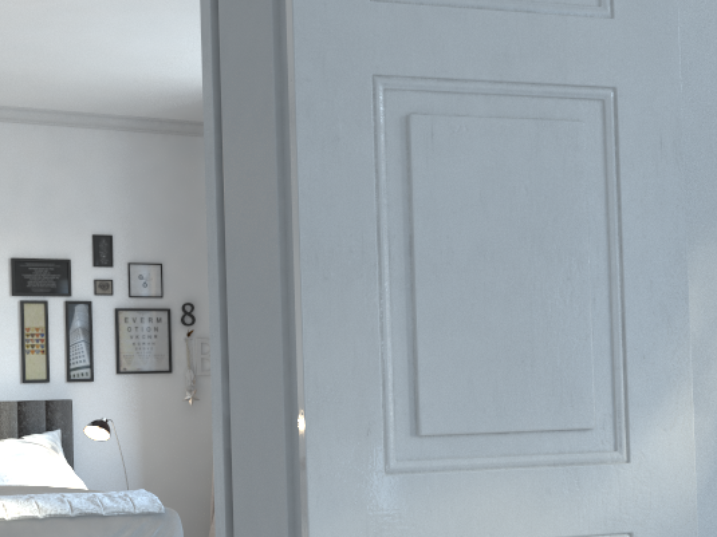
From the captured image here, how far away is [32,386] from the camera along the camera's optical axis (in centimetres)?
713

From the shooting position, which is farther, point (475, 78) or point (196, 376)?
point (196, 376)

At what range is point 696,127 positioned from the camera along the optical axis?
2267 millimetres

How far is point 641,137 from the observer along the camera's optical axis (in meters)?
1.98

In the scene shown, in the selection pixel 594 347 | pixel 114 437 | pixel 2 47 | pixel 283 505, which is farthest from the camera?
pixel 114 437

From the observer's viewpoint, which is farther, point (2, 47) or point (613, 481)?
point (2, 47)

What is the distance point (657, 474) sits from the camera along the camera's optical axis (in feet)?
6.32

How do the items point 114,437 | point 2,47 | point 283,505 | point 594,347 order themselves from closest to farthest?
point 283,505 → point 594,347 → point 2,47 → point 114,437

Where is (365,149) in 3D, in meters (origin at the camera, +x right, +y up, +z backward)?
(0.01, 0.18, -1.82)

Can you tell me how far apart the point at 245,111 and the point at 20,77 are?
496 cm

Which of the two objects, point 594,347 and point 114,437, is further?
point 114,437

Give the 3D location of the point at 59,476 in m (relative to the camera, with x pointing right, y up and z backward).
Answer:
(-1.71, -1.19, -6.66)

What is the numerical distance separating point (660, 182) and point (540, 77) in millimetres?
266

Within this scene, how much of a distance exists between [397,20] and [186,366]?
5.97 meters

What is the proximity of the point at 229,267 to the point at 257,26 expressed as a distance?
1.29 ft

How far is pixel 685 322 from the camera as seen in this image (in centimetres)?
197

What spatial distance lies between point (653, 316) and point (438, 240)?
39cm

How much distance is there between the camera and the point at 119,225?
7.52 m

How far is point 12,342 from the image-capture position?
7.11 metres

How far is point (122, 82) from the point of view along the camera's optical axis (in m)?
6.75

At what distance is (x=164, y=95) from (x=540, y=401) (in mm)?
5540

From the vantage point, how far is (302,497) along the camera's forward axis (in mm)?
1746

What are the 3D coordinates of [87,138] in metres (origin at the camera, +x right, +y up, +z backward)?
(-1.70, 0.81, -7.49)
